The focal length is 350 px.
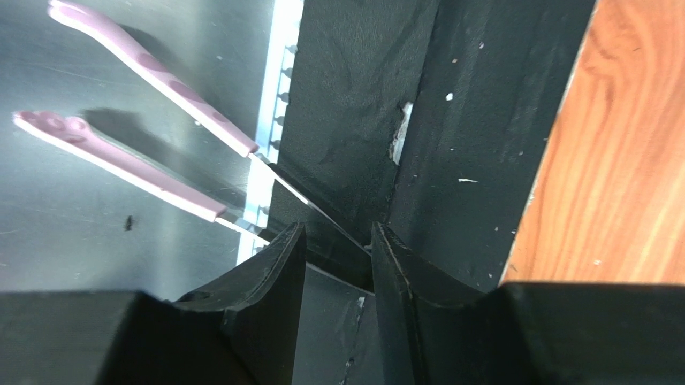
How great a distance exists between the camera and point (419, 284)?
80mm

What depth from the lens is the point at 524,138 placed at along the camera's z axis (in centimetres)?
15.1

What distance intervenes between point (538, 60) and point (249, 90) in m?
0.127

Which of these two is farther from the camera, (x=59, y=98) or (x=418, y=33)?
(x=59, y=98)

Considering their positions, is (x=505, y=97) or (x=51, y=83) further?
(x=51, y=83)

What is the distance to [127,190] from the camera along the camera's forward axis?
0.179 metres

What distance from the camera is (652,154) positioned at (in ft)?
0.482

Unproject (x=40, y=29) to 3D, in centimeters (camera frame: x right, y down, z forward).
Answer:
(-14.6, -7.9, 16.7)

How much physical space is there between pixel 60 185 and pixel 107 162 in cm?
3.7

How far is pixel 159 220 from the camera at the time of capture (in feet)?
0.589

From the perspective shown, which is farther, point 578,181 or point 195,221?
point 195,221

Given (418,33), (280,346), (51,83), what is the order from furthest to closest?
(51,83)
(418,33)
(280,346)

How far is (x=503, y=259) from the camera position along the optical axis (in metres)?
0.164

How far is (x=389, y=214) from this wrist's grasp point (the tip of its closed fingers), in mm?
29

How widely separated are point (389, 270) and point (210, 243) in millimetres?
116

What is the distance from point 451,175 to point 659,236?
0.096 meters

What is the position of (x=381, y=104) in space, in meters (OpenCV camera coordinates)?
(0.019, -0.039, 0.153)

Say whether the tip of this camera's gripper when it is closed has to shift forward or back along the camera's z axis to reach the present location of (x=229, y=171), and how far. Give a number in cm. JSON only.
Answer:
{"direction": "forward", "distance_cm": 2.0}

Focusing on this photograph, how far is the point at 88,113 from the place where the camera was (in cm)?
17.3

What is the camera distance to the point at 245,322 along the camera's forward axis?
0.060 metres

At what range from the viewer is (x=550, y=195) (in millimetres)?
156

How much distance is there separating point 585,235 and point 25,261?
0.974 ft

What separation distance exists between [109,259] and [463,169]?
192 mm

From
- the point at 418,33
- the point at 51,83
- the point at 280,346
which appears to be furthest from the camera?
the point at 51,83

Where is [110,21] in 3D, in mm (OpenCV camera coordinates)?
(-108, -81, 162)

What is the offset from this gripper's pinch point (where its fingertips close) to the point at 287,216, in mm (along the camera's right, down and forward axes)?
(-24, -5, 20)

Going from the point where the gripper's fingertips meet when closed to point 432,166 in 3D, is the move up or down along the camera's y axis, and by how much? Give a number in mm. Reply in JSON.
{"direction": "up", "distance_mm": 29}
